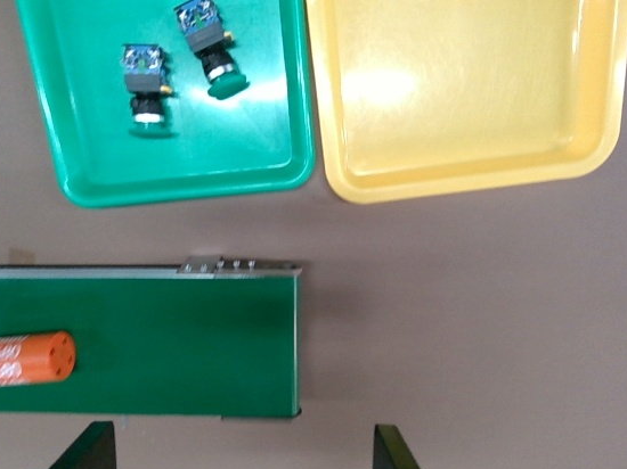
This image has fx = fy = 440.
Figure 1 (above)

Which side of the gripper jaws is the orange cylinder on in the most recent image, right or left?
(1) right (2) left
(2)
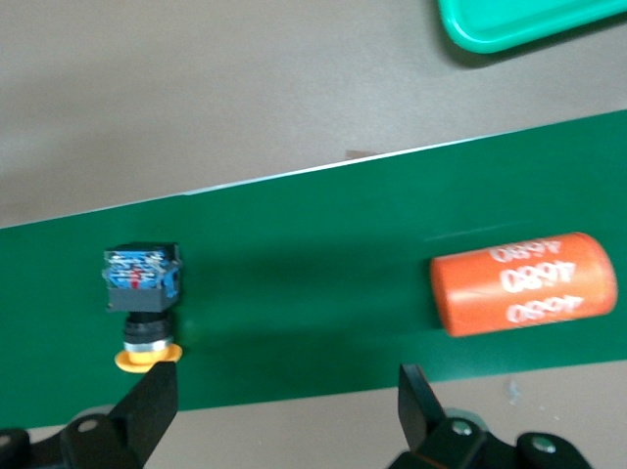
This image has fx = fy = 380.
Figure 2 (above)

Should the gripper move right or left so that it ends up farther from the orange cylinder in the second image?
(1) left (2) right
(1)
